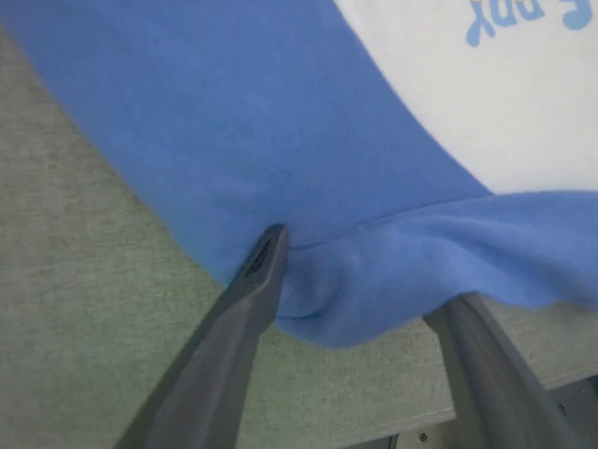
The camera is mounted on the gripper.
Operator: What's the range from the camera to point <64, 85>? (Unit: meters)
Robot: 0.09 metres
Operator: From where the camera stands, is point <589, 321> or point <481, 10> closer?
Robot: point <481, 10>
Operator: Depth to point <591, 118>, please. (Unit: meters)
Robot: 0.11 metres
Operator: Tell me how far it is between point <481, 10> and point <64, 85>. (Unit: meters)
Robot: 0.14 metres
